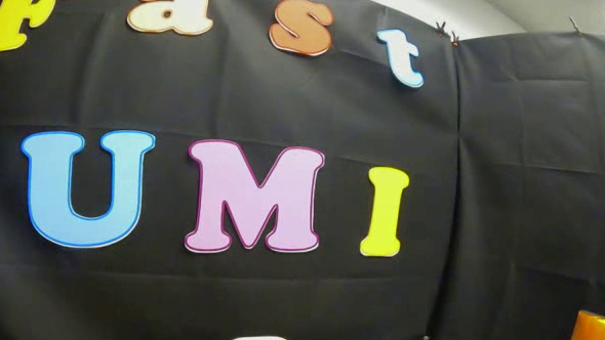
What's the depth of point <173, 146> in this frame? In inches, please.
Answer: About 30.4 inches.
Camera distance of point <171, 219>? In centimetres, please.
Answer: About 74.3 centimetres.
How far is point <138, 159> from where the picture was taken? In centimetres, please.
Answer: About 72.7 centimetres.
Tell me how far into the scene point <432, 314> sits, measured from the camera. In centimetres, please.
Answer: About 105.3 centimetres.
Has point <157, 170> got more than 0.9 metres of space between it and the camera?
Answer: No.
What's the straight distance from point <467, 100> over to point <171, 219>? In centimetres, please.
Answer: About 122.4 centimetres.
